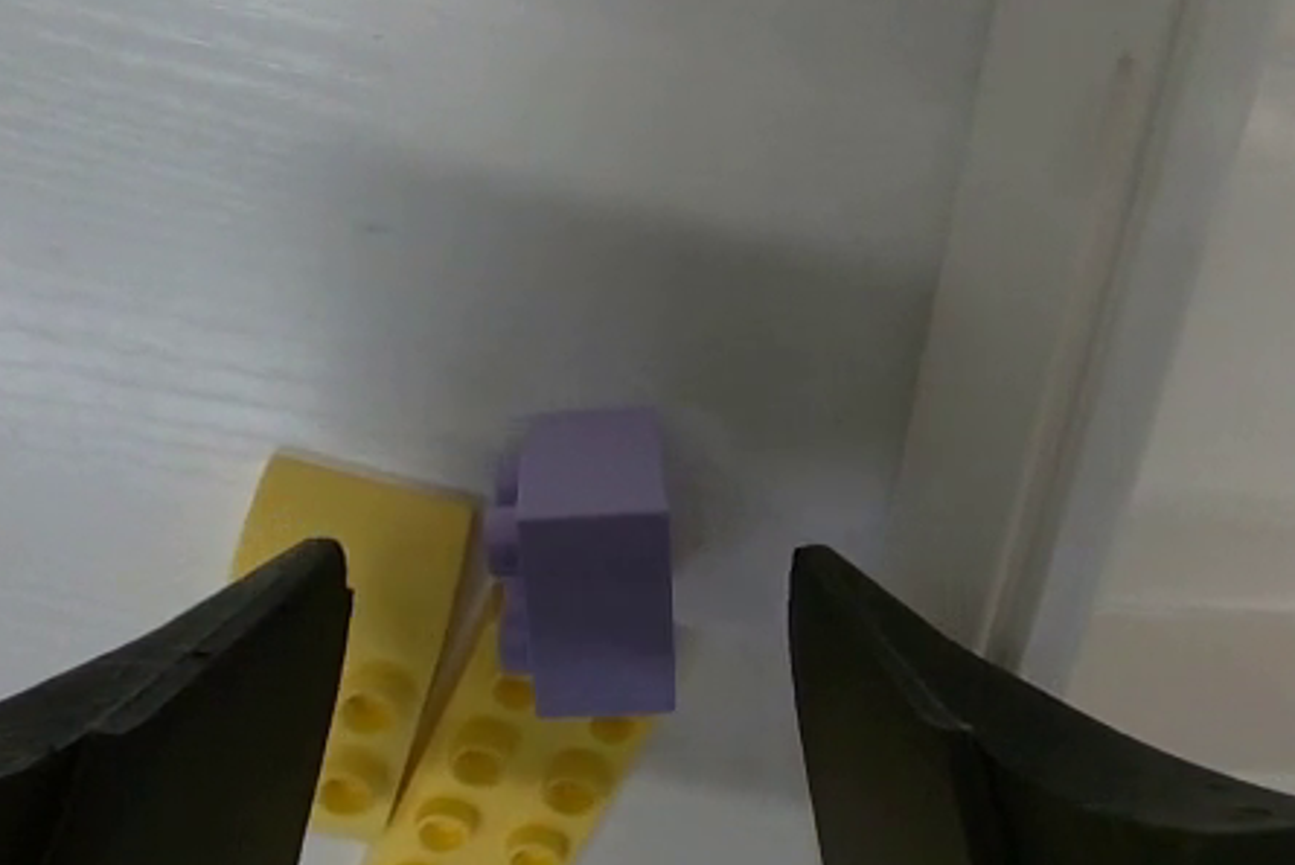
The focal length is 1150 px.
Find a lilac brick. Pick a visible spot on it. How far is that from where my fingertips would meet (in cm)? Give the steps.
Where the fingertips would meet: pixel (563, 569), depth ≈ 14.9 cm
Lilac brick: pixel (589, 563), depth ≈ 14.3 cm
Ahead = object depth − fingertip depth = 14.3 − 14.9 = -0.6 cm
Right of the fingertips ≈ 0.3 cm
Down from the fingertips ≈ -0.1 cm
Distance = √(ahead² + right² + down²) = √((-0.6)² + 0.3² + (-0.1)²) = 0.7 cm
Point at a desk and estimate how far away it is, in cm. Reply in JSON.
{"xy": [88, 170], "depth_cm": 15.1}
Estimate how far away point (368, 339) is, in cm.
16.2
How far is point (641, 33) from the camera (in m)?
0.15
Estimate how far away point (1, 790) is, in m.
0.07
